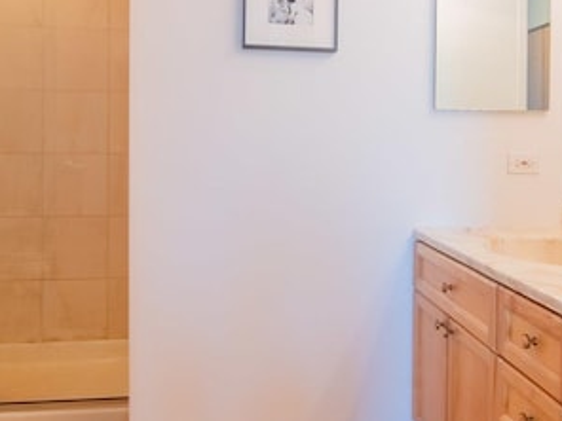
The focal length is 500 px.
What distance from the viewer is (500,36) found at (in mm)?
1668

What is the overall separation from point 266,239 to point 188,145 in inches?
16.0

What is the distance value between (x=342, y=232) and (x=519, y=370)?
0.72 m

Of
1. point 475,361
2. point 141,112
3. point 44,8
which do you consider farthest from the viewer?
point 44,8

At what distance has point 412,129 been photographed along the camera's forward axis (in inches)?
67.1

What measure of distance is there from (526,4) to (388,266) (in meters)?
1.05

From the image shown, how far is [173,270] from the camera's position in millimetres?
1716

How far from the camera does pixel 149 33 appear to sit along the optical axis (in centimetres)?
158

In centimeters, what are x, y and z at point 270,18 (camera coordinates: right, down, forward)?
(-3, -64, 158)

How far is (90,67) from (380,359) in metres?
1.99

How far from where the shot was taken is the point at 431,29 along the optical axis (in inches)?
64.8

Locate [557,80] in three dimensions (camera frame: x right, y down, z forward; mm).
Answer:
(1011, -477, 1721)

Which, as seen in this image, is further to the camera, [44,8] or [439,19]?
[44,8]

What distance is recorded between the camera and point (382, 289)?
178cm

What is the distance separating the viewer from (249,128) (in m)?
1.66

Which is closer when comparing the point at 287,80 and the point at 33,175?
the point at 287,80

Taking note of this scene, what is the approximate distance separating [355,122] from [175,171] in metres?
0.62

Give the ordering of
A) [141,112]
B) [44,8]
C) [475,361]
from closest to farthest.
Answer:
[475,361] → [141,112] → [44,8]

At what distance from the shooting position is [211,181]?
1679mm

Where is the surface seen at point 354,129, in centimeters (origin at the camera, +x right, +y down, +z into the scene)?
(25, -28, 169)

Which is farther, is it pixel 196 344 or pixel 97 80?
pixel 97 80

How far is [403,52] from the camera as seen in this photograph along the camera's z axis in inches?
65.2

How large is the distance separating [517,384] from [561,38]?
1.24 metres
